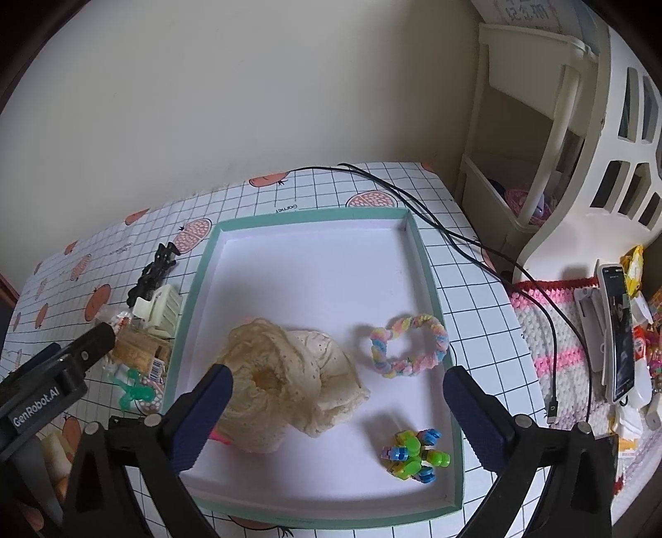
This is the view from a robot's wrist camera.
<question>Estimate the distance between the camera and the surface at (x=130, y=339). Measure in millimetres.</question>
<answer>192</answer>
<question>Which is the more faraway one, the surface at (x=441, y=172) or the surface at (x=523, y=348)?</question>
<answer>surface at (x=441, y=172)</answer>
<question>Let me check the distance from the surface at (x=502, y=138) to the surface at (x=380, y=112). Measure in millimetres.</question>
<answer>245</answer>
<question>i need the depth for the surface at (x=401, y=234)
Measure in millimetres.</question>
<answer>282</answer>
